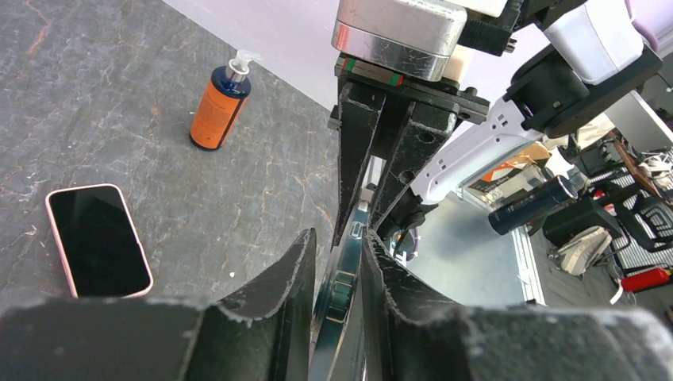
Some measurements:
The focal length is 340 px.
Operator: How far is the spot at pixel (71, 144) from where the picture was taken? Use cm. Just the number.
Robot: 44.5
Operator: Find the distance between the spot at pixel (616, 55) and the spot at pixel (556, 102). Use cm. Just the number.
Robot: 7.5
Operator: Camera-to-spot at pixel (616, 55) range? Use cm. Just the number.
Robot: 33.5
